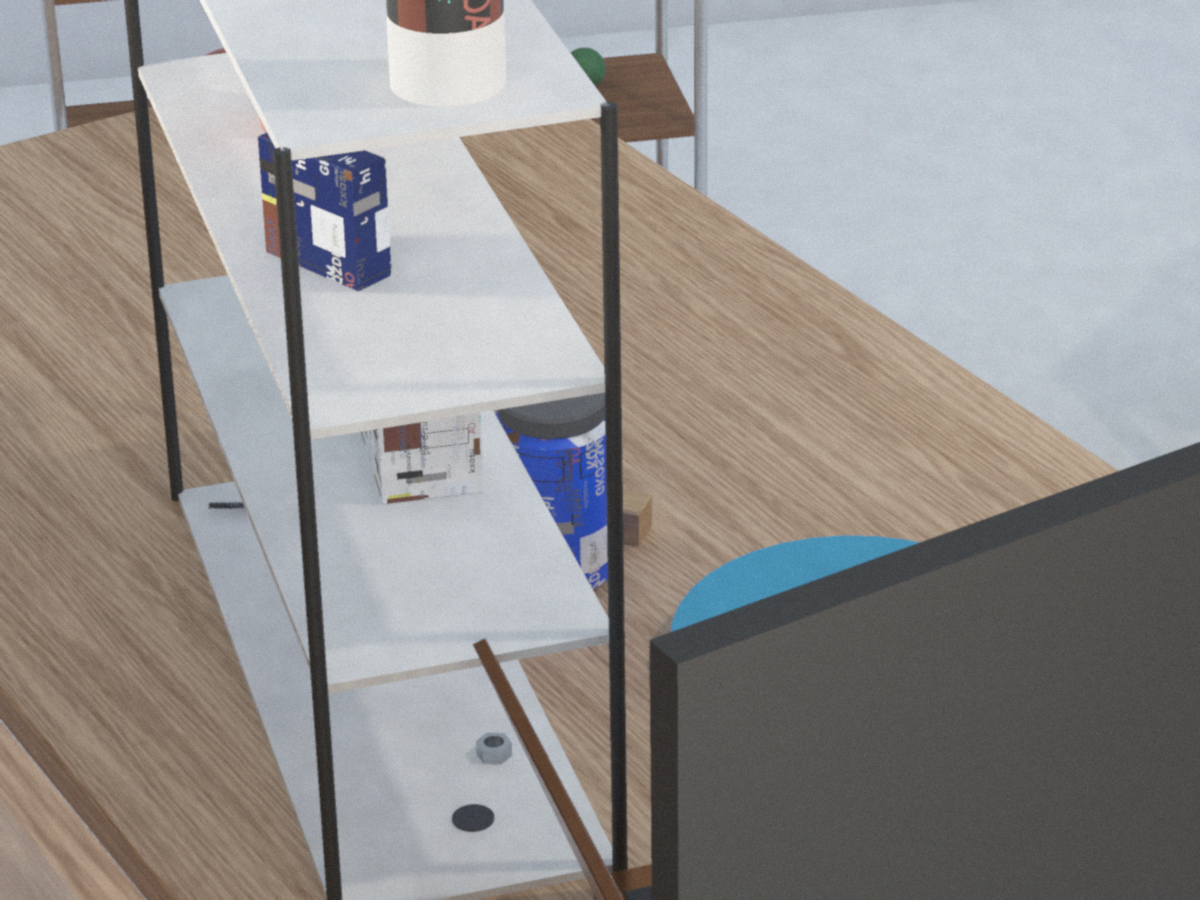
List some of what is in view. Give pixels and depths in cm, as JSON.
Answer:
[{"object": "coin", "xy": [473, 818], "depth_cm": 195.4}]

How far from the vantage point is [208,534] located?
223.9 centimetres

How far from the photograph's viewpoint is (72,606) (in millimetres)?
2175

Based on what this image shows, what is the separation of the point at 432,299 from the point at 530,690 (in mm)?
336

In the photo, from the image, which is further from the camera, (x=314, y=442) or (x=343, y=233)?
(x=314, y=442)

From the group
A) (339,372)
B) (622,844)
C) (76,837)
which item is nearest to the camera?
(76,837)

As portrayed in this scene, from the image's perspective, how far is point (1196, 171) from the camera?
163.91 inches

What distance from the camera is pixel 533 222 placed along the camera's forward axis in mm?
2656

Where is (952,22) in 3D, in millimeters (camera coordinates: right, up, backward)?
(492, 597, -4587)

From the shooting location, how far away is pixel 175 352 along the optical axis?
2.476 metres

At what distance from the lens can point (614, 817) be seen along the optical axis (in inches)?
74.67

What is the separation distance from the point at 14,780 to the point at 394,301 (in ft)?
2.107

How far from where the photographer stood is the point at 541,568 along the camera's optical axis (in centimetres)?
189.5

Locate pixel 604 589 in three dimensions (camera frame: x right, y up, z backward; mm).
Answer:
(3, -93, -2183)

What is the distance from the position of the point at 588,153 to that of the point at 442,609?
97.2 cm

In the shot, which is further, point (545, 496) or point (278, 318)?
point (545, 496)

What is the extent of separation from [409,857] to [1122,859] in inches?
23.31

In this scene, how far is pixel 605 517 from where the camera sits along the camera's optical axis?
7.075 feet
